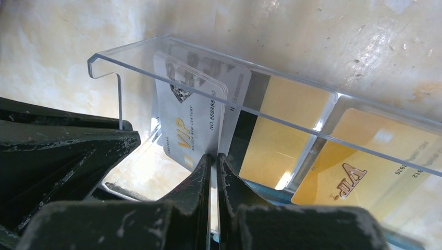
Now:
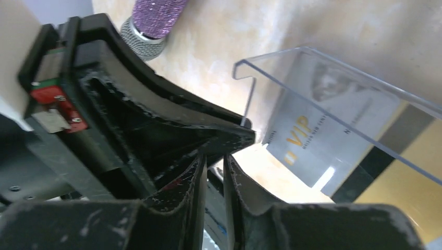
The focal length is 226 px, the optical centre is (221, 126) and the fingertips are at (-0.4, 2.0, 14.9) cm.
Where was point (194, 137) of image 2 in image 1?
[63, 157]
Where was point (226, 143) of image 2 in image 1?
[109, 152]
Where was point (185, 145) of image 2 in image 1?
[55, 170]
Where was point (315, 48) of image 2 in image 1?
[173, 37]
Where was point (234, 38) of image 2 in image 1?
[90, 36]
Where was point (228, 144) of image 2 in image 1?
[110, 153]
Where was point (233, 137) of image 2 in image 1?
[115, 144]
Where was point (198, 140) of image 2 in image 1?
[71, 160]
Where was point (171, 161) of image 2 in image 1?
[40, 196]
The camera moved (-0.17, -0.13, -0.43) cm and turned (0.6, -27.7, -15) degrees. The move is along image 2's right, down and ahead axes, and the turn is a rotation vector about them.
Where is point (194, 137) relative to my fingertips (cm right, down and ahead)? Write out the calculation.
In image 1: (63, 157)
Lens distortion: small
Corrected for the turn = (63, 157) rotated by (-0.6, 27.7, 15) degrees = (189, 132)
Shift in x = 189 - 194 = -5 px, too small to triangulate
Depth by eye ≈ 13.9 cm
Right of the camera = (x - centre x) * depth / focal length = (194 - 221) * 13.9 / 226 = -1.7 cm
Down from the camera = (y - centre y) * depth / focal length = (137 - 126) * 13.9 / 226 = 0.7 cm
From the fingertips = (right, down, depth) - fingertips = (-1.7, 0.7, 13.9) - (-0.4, 2.0, 14.9) = (-1.3, -1.3, -1.0) cm
Between the fingers? maybe
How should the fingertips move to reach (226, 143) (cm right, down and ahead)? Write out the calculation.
In image 1: (109, 152)
Lens distortion: small
Corrected for the turn = (109, 152) rotated by (-0.6, 27.7, 15) degrees = (222, 138)
Shift in y = 138 - 143 = -5 px, too small to triangulate
Depth by eye ≈ 15.6 cm
Right of the camera = (x - centre x) * depth / focal length = (226 - 221) * 15.6 / 226 = 0.3 cm
Down from the camera = (y - centre y) * depth / focal length = (143 - 126) * 15.6 / 226 = 1.2 cm
From the fingertips = (right, down, depth) - fingertips = (0.3, 1.2, 15.6) - (-0.4, 2.0, 14.9) = (0.7, -0.8, 0.7) cm
Between the fingers? maybe
